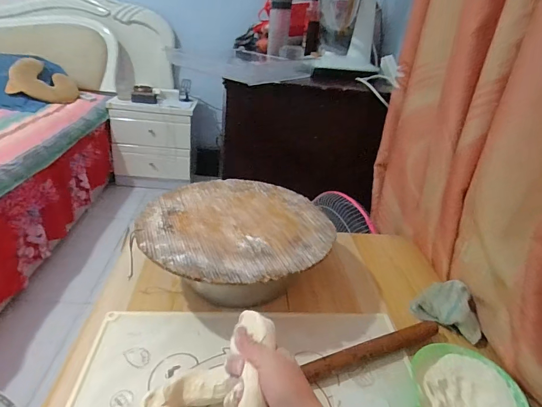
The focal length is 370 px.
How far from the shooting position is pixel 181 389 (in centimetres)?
49.5

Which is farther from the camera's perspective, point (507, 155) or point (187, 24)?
point (187, 24)

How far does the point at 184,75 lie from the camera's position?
2229 mm

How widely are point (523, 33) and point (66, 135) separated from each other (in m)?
1.63

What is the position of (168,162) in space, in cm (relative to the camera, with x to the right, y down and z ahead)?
(-59.0, -23.8, 212.2)

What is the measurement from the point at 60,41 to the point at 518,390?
2479mm

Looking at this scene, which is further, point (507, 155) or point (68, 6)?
point (68, 6)

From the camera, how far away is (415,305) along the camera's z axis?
0.71 meters

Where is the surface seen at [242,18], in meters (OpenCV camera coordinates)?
(-0.161, -1.040, 2.067)

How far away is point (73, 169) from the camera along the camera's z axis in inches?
64.05

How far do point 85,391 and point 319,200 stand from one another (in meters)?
0.85

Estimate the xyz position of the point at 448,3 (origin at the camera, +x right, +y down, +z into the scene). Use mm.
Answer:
(366, -410, 755)

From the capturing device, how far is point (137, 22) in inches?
85.09

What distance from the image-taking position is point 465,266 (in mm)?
714

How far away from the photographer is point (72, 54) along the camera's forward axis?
2.07 meters

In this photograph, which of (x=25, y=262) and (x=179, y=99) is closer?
(x=25, y=262)

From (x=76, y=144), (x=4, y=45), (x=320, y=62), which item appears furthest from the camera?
(x=4, y=45)

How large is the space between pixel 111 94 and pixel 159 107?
0.29 m

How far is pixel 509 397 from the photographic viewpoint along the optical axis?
503 mm

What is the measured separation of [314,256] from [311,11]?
1290 mm

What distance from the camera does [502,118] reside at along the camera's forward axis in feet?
1.97

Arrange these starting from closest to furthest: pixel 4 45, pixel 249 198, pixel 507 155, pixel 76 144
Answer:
1. pixel 507 155
2. pixel 249 198
3. pixel 76 144
4. pixel 4 45

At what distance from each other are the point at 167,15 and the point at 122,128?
74.4 cm
